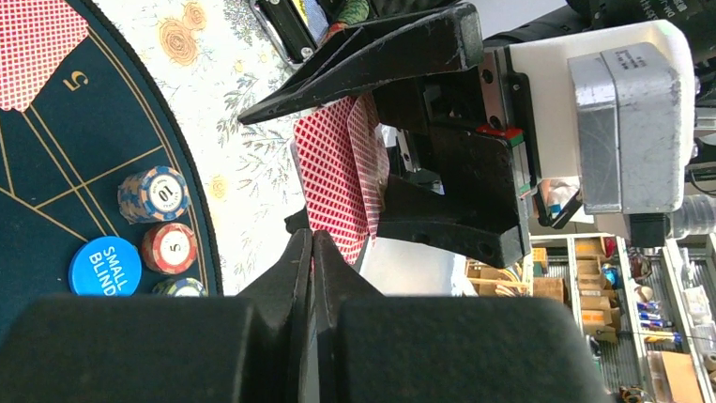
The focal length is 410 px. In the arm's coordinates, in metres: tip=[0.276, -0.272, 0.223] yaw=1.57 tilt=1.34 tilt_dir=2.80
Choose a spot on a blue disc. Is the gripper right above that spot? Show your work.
Blue disc: at (106, 261)
Going straight down, the gripper lands at: (60, 260)
Offset right in the picture ≈ 0.028 m
Offset up in the picture ≈ 0.002 m
Picture right, in the arm's axes = (cos(yaw), sin(yaw)) = (cos(1.57), sin(1.57)) = (0.001, 1.000)
Picture up, in the arm's axes = (-sin(yaw), cos(yaw)) = (-1.000, 0.001)
Move = offset right × picture right + offset up × picture up = 0.028 × (0.001, 1.000) + 0.002 × (-1.000, 0.001) = (-0.002, 0.028) m
Target = tip + move = (0.276, -0.272) + (-0.002, 0.028) = (0.274, -0.244) m
Length of the move = √((-0.002)² + 0.028²) = 0.028 m
Lined up (within 0.02 m)? 0.028 ≥ 0.02, so no
